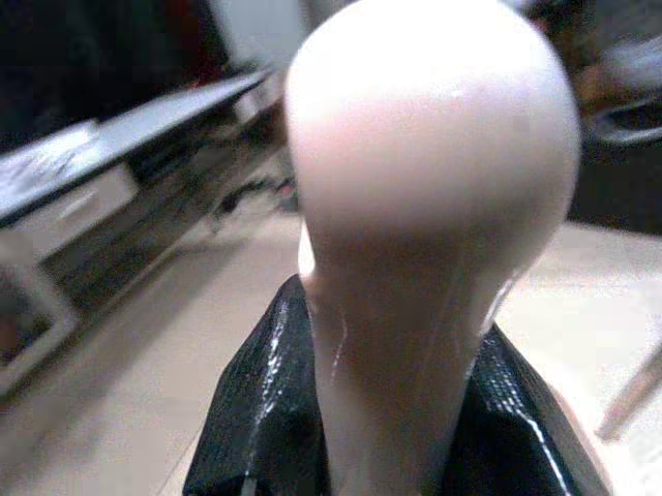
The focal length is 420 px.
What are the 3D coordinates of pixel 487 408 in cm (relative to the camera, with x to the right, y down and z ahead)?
(2.1, 2.2, 5.7)

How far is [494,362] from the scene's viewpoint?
6.2cm

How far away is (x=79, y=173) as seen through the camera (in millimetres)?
903

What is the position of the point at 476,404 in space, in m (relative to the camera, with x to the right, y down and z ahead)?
(0.020, 0.021, 0.058)

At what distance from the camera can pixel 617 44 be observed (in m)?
0.924

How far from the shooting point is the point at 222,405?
0.060 m

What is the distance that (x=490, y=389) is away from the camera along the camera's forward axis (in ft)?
0.193

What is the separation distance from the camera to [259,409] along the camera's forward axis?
56mm

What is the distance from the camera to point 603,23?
36.50 inches

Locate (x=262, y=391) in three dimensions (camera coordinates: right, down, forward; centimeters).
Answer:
(-1.0, 2.0, 5.8)

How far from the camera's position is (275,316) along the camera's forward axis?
69 millimetres

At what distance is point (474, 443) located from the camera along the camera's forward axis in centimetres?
5.7
